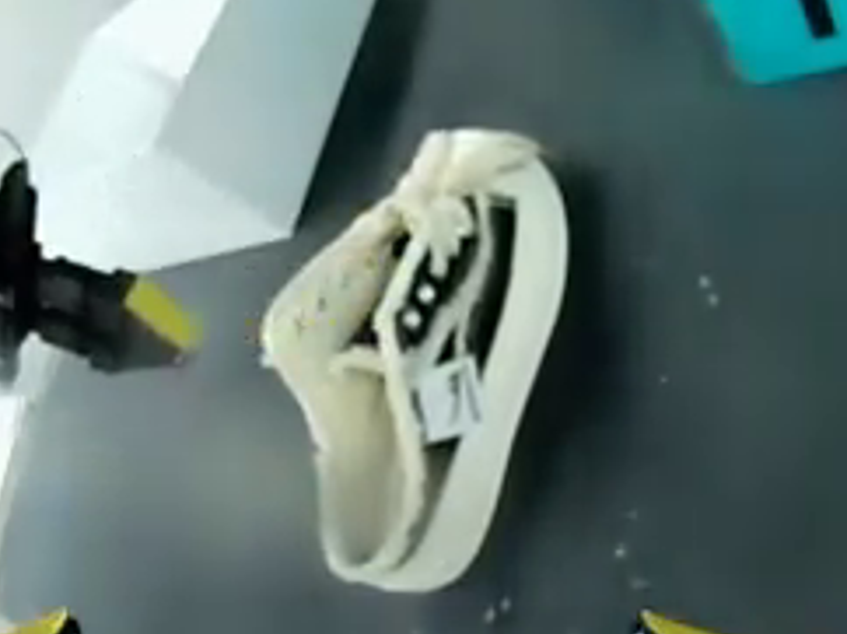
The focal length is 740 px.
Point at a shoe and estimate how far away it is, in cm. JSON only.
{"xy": [407, 338], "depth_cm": 33.6}
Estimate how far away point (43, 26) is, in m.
1.63
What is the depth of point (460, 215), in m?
0.36
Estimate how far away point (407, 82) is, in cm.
56.7
